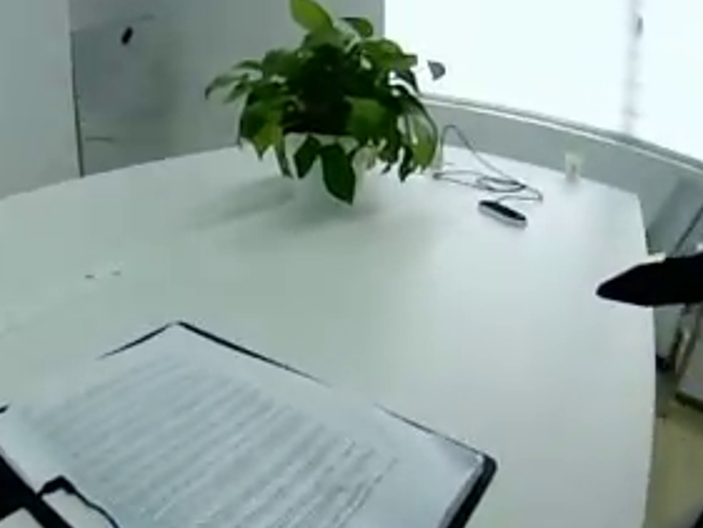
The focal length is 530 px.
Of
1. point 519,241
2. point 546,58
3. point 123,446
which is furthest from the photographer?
point 546,58

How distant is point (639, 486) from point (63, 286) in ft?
1.986

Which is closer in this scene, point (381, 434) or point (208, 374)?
point (381, 434)

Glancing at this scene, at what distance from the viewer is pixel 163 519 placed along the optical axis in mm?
247

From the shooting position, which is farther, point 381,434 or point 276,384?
point 276,384

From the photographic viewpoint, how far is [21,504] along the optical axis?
0.797 feet

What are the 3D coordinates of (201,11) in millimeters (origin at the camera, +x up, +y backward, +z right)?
(1520, -2776, -774)

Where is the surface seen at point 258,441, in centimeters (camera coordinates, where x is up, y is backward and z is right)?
(-11.3, -32.0, -5.7)

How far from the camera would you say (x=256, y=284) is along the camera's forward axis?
58.1 centimetres

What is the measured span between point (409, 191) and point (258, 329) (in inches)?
27.62

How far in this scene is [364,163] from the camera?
95.4 cm

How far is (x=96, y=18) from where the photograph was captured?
309.5 cm

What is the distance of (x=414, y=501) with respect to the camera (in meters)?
0.284

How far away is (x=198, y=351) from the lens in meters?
0.417

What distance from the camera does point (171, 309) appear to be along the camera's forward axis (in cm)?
50.6

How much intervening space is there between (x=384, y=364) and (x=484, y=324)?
0.155m

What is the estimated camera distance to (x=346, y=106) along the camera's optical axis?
826 millimetres

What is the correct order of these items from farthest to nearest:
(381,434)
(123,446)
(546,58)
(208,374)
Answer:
(546,58) → (208,374) → (381,434) → (123,446)

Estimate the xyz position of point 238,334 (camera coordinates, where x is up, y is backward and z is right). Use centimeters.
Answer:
(-6.4, -47.2, -10.3)

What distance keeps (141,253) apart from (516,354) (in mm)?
470

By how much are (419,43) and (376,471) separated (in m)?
2.406

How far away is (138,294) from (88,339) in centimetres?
10.5

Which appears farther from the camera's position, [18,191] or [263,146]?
[18,191]
